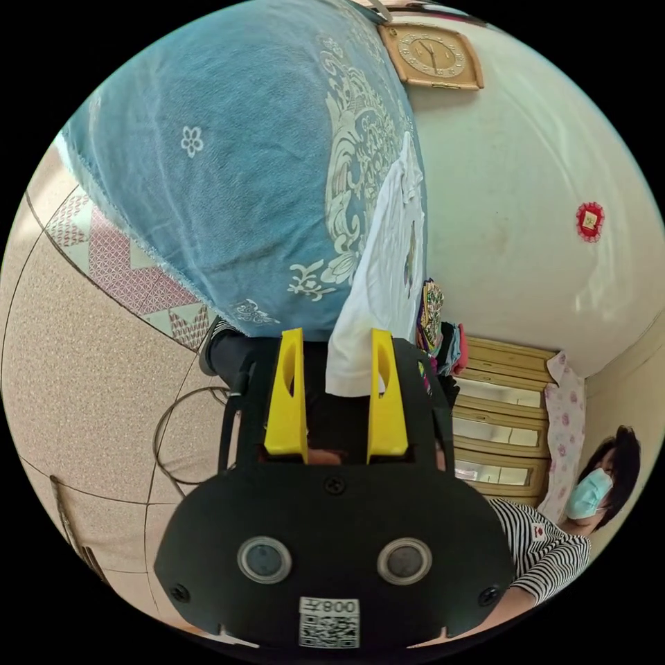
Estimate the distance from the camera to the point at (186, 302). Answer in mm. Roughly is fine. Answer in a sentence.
That's 574 mm.
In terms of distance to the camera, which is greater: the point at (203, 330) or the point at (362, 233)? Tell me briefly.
The point at (203, 330), I'd say.
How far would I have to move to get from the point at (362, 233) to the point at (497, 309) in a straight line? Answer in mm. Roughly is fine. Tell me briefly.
Looks like 2127 mm.
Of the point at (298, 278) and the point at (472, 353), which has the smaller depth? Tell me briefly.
The point at (298, 278), it seems.
